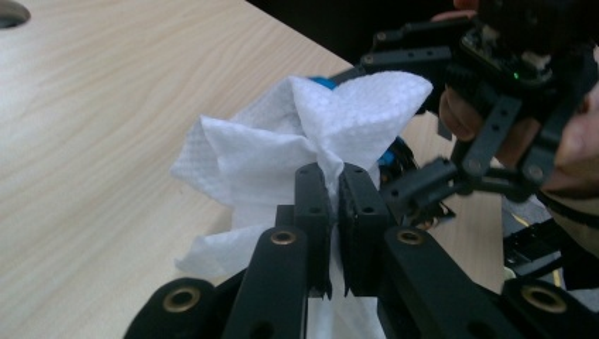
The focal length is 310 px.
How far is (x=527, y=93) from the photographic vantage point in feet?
0.470

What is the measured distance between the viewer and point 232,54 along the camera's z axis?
13.61 inches

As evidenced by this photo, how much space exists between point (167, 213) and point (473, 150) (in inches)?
7.51

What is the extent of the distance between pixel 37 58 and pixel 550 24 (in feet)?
1.134

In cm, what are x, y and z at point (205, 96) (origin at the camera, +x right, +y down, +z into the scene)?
(-9.0, -7.0, 29.3)

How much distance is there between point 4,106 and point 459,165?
0.975 feet

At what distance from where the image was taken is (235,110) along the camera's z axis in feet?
0.966

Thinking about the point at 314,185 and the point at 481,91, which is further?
the point at 481,91

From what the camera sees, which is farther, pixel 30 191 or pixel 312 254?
pixel 30 191

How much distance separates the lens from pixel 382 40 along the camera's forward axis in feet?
0.598

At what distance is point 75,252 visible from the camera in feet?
0.594

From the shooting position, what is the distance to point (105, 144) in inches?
8.98

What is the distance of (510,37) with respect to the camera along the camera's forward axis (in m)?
0.144

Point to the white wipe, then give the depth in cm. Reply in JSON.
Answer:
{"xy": [297, 141], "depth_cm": 9.8}

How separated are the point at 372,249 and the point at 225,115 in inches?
9.64

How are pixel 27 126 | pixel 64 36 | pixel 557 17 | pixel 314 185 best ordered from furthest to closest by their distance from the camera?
pixel 64 36, pixel 27 126, pixel 557 17, pixel 314 185

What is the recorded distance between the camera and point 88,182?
207 mm

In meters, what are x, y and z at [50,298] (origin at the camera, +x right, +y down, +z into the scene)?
(-0.135, 0.070, 0.164)
